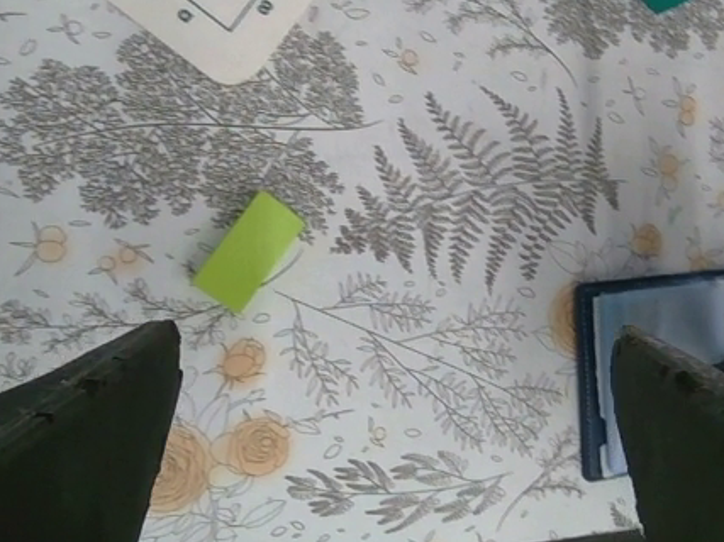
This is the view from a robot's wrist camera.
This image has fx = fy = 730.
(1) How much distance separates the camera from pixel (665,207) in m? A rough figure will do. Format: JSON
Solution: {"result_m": 0.39}
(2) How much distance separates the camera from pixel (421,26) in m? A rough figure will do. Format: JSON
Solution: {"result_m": 0.34}
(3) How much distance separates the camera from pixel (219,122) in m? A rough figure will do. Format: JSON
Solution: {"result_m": 0.32}
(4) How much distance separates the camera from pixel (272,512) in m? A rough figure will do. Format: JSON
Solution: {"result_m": 0.33}
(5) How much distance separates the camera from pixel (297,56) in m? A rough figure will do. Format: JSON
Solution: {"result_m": 0.33}
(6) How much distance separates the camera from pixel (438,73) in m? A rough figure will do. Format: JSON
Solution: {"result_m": 0.35}
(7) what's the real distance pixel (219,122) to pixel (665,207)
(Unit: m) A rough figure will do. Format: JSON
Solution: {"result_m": 0.24}
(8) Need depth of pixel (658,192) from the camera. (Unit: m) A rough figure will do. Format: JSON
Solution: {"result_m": 0.38}
